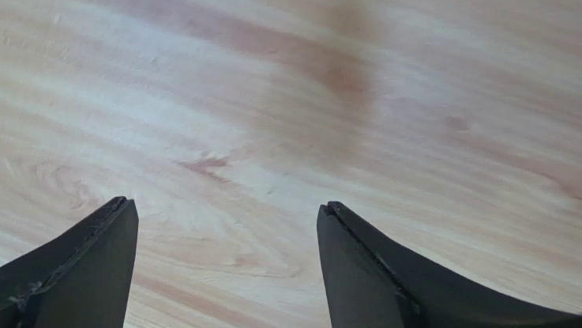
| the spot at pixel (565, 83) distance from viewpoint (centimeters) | 21.6 |
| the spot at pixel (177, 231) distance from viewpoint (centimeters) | 25.2 |
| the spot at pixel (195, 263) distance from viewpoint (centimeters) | 25.8 |
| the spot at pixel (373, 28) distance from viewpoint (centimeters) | 21.1 |
